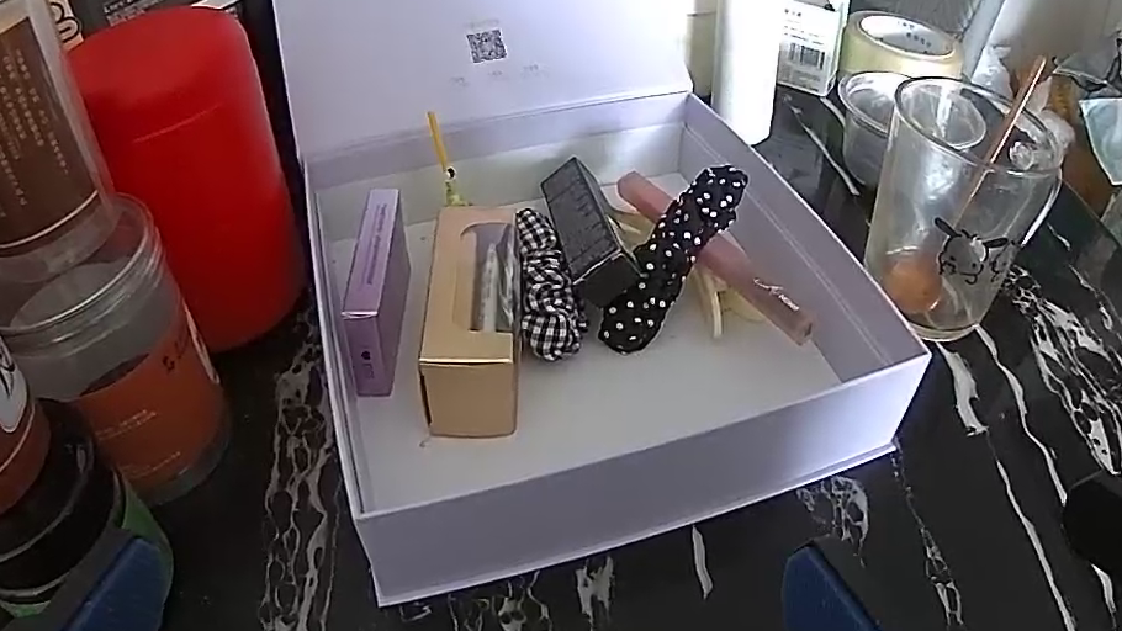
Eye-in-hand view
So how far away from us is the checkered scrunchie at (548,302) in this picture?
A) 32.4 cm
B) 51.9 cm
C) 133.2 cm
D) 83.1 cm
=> A
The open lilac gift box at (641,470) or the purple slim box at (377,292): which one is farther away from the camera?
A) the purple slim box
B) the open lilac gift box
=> A
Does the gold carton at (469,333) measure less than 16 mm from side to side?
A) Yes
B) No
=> B
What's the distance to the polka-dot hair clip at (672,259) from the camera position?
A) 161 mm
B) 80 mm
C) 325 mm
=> C
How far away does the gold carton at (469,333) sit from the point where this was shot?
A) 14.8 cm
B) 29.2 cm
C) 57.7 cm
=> B
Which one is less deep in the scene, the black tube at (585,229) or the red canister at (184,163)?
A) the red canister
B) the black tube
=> A
